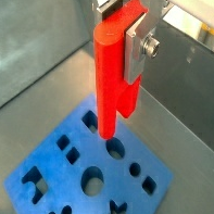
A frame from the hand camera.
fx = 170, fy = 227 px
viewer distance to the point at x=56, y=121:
17.4 in
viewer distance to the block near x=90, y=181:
14.3 in
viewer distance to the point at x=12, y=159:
15.7 in
